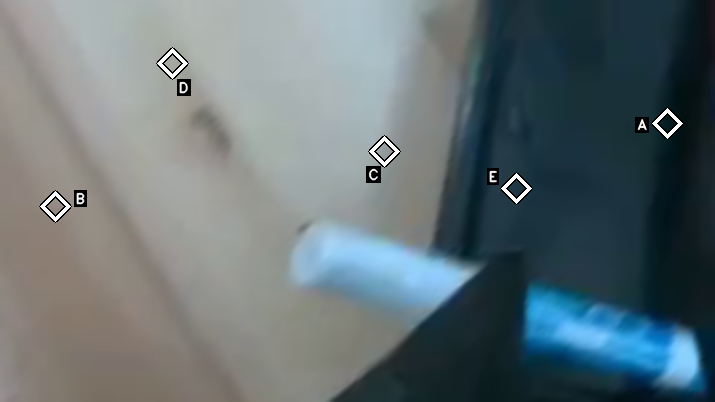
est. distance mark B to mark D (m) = 0.04
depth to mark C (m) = 0.19
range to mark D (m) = 0.19
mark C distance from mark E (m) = 0.03
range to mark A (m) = 0.19
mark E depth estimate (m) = 0.19
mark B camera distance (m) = 0.19
